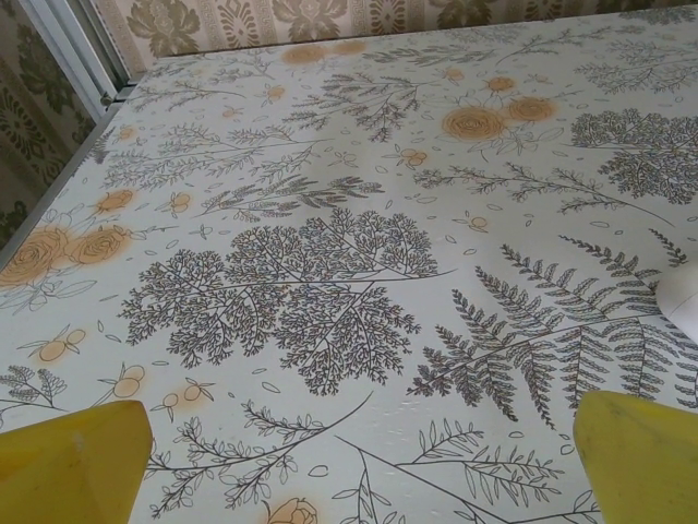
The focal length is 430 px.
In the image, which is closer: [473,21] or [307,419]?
[307,419]

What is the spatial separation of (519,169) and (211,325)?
0.189 metres

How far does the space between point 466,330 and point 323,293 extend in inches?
2.66

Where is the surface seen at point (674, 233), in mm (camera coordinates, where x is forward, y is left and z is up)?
(204, -156, 14)

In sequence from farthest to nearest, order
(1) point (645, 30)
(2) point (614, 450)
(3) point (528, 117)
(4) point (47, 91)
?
(4) point (47, 91) → (1) point (645, 30) → (3) point (528, 117) → (2) point (614, 450)

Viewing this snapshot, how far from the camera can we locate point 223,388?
17.6 centimetres

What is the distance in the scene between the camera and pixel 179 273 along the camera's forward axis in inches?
8.71

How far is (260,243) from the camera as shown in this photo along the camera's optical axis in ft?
0.751

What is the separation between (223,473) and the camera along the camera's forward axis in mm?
154

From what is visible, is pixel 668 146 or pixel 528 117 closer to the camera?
pixel 668 146

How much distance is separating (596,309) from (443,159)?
0.124m

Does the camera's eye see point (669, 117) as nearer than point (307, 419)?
No

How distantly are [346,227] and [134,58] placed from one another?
0.351m

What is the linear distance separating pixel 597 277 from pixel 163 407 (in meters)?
0.197

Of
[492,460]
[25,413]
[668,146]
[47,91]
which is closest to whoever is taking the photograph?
[492,460]

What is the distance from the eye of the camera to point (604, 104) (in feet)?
0.918

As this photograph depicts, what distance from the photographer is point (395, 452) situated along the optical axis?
15.3 centimetres

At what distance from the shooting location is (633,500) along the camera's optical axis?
77 millimetres

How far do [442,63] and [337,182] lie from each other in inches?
6.41

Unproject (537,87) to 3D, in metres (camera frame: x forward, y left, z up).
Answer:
(0.302, -0.132, 0.125)

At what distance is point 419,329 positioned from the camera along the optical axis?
18.4cm

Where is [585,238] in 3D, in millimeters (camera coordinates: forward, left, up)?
(208, -114, 12)

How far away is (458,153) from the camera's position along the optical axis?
0.261m
